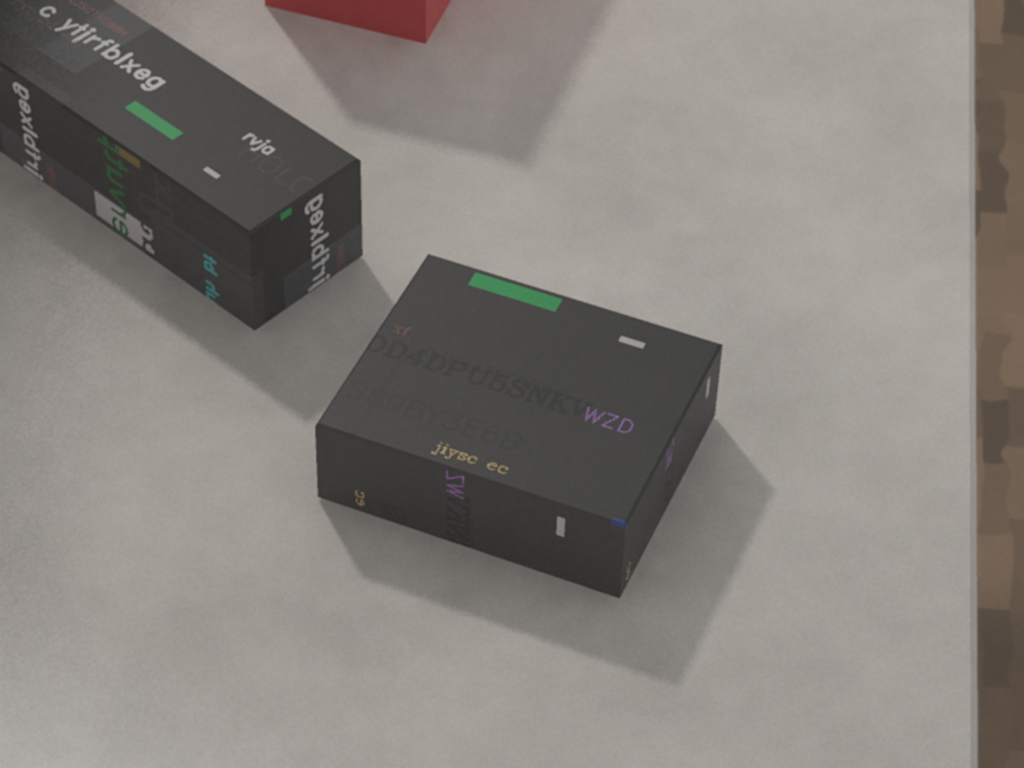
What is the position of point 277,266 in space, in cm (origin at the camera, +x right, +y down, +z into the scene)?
(-6.4, -3.2, 77.3)

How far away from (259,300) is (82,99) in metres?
0.08

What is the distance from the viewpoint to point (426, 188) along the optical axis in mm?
824

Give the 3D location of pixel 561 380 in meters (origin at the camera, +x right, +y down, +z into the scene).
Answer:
(0.013, -0.001, 0.731)

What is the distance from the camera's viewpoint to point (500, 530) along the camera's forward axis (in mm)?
717

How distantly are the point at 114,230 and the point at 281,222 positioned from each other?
67 mm

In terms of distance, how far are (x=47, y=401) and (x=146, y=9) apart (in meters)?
0.17

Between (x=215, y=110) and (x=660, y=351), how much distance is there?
0.483 ft

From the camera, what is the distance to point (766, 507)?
0.74m

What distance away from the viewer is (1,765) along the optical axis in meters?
0.68

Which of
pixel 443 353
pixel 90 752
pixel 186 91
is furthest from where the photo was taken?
pixel 186 91

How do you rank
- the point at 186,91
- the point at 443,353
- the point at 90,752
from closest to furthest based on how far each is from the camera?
1. the point at 90,752
2. the point at 443,353
3. the point at 186,91

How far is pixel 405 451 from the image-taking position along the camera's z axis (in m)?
0.71

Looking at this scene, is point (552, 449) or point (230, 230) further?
point (230, 230)

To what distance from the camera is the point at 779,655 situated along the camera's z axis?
2.316 feet

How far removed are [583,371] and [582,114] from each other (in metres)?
0.14

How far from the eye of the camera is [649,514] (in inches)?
28.33

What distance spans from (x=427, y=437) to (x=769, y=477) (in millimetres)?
95

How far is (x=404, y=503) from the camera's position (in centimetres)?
72.5

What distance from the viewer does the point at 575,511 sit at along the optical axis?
0.70 metres

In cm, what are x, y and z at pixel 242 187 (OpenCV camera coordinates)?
(-7.3, -5.3, 76.7)
